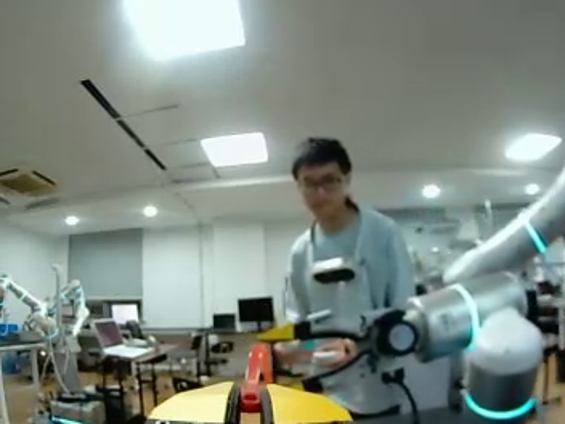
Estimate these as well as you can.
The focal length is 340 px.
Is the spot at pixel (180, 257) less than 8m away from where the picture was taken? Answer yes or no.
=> yes
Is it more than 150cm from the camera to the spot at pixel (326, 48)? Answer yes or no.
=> yes
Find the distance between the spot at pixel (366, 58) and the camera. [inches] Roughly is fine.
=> 85in
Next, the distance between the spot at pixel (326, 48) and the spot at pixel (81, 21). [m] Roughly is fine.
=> 1.53m
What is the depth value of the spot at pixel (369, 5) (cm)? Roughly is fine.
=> 168cm
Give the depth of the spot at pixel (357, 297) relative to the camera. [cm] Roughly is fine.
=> 90cm
